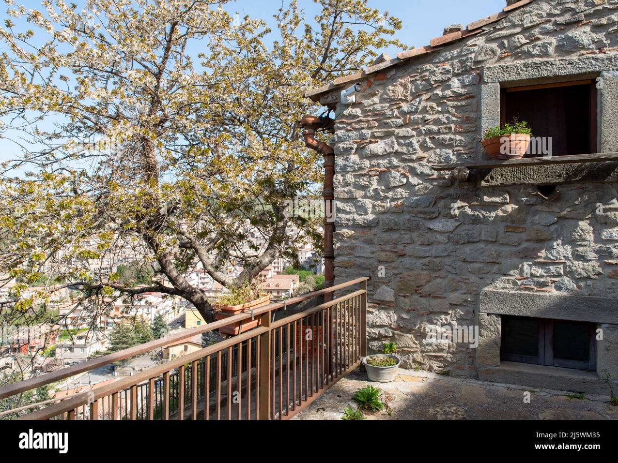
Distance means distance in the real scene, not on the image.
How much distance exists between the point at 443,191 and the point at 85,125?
20.9ft

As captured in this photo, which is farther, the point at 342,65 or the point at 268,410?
the point at 342,65

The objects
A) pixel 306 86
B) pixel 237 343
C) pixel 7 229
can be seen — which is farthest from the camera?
pixel 306 86

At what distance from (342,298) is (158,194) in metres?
4.00

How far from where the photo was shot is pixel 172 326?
17.5 metres

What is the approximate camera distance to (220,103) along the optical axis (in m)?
8.19

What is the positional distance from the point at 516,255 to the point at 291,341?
3.70 metres

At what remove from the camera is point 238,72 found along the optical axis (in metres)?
8.53

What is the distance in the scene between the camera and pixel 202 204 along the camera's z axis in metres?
6.63

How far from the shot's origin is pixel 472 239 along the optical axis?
3615 millimetres

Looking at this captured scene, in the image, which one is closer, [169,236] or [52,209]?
[52,209]

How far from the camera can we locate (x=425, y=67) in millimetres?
3827

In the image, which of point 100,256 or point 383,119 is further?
point 100,256

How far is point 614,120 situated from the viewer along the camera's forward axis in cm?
326

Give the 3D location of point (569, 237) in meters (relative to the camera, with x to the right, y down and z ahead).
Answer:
(2.27, 0.06, 3.35)

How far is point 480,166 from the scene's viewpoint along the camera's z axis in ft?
10.9

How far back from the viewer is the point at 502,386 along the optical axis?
344 cm

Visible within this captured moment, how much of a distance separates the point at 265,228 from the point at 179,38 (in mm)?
4304

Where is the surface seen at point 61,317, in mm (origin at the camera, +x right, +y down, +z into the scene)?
(-4517, 1577, 7041)

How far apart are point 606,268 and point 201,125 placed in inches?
266

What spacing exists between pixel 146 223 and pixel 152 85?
287 centimetres

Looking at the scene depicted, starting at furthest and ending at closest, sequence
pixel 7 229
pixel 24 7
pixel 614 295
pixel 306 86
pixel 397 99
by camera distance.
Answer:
pixel 306 86 → pixel 24 7 → pixel 7 229 → pixel 397 99 → pixel 614 295

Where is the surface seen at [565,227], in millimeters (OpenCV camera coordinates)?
(2240, -33, 3358)
